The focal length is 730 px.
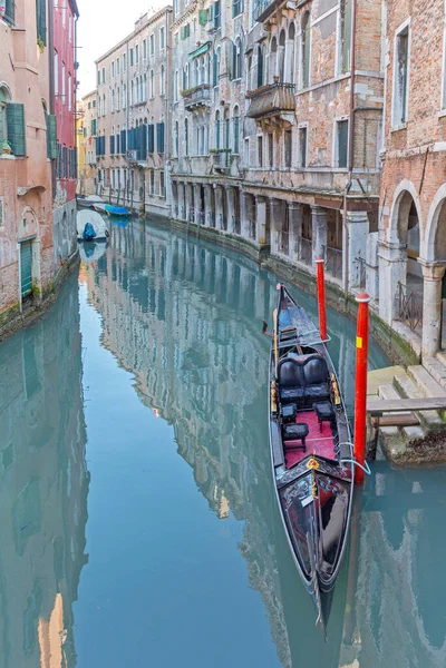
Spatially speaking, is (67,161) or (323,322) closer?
(323,322)

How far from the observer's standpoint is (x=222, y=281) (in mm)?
23094

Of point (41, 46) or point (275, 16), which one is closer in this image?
point (41, 46)

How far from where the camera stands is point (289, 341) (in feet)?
36.0

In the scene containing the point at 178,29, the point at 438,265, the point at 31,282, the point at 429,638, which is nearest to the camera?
the point at 429,638

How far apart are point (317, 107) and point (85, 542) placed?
1424 cm

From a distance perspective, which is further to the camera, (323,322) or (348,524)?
(323,322)

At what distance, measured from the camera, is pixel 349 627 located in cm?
591

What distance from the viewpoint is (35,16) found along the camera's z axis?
15.2 meters

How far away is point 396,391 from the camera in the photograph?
32.7 ft

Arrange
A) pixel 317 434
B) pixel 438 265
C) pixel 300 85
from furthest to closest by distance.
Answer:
pixel 300 85 → pixel 438 265 → pixel 317 434

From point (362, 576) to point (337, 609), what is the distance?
56cm

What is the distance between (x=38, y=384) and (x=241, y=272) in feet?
43.7

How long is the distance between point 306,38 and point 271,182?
515 cm

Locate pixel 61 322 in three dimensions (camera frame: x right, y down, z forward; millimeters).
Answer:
(-3732, -271, 16922)

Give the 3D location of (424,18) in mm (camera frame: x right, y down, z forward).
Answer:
(2953, -4638, 10719)

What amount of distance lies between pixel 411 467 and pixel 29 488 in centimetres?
442

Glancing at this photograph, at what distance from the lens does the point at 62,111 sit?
24766 millimetres

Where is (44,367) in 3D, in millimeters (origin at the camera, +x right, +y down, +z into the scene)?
(-3242, 616, 13234)

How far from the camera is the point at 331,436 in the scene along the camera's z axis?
816 cm

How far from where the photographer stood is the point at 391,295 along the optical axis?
13.0 meters

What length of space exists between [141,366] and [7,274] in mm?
3215

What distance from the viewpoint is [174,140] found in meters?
40.8
